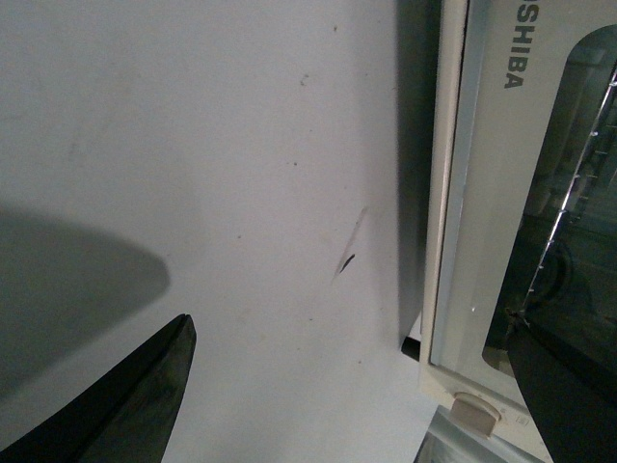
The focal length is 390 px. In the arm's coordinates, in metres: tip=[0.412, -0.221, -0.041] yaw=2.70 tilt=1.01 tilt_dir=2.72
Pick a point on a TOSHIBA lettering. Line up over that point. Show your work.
TOSHIBA lettering: pixel (518, 42)
Where the gripper would land: (229, 271)
Error right in the image: about 0.094 m
Error up in the image: about 0.065 m
Image right, in the arm's axes = (cos(yaw), sin(yaw)) = (cos(2.70), sin(2.70)) = (-0.904, 0.427)
Image up, in the arm's axes = (-sin(yaw), cos(yaw)) = (-0.427, -0.904)
Move = error right * image right + error up * image up = 0.094 * (-0.904, 0.427) + 0.065 * (-0.427, -0.904) = (-0.113, -0.019) m
Goal = tip + move = (0.412, -0.221) + (-0.113, -0.019) = (0.299, -0.240) m
Distance to move = sqrt((-0.113)^2 + (-0.019)^2) = 0.115 m
Lined up already (within 0.02 m)? 0.115 >= 0.02, so no
